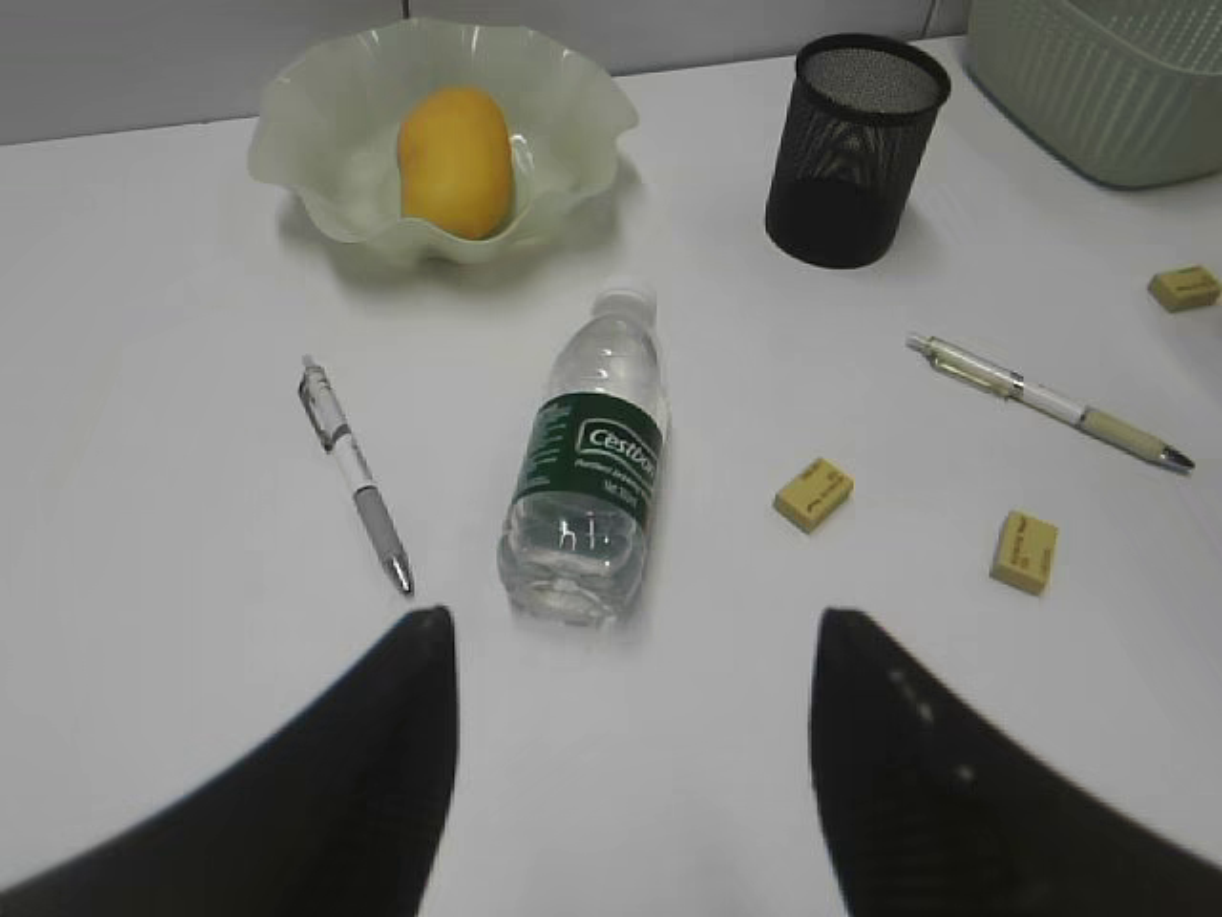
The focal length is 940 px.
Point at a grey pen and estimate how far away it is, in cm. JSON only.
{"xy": [316, 392], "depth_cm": 46.0}
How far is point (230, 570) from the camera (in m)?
0.398
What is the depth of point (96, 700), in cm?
35.9
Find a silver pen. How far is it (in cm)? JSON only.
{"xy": [948, 358], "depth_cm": 48.6}
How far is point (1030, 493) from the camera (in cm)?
44.1
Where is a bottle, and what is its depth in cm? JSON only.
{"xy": [575, 539], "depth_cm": 35.9}
